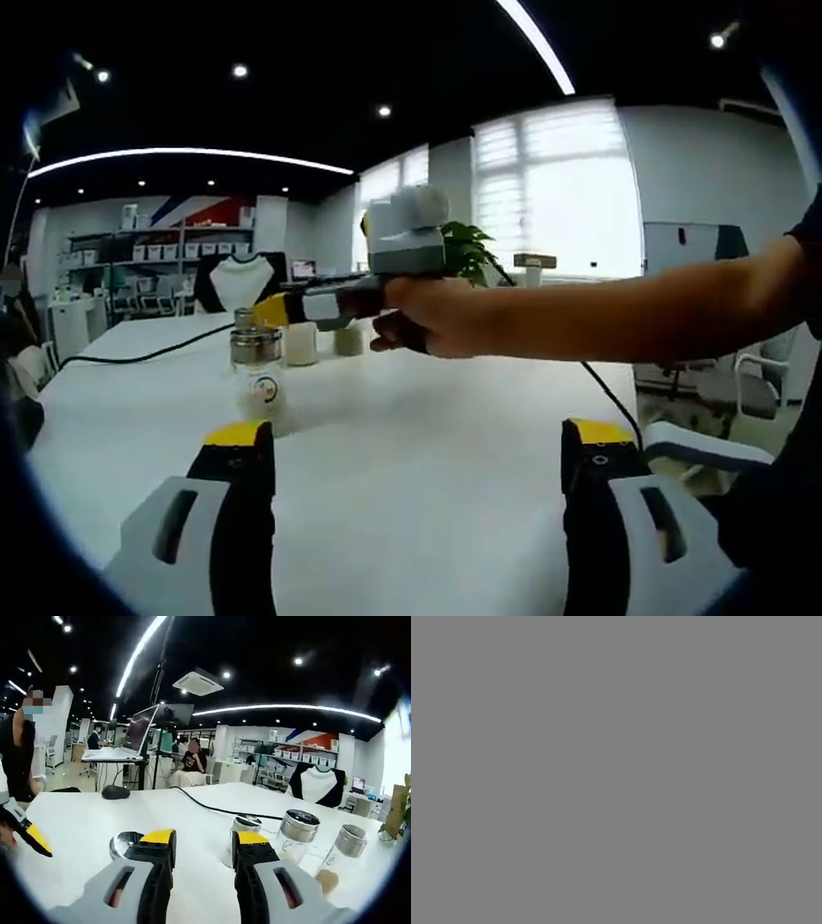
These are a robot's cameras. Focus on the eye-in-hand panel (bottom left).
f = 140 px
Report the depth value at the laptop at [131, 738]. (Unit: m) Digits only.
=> 0.60
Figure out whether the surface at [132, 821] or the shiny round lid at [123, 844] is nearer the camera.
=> shiny round lid at [123, 844]
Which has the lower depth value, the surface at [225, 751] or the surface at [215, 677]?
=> surface at [215, 677]
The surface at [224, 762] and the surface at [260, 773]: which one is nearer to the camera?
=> surface at [224, 762]
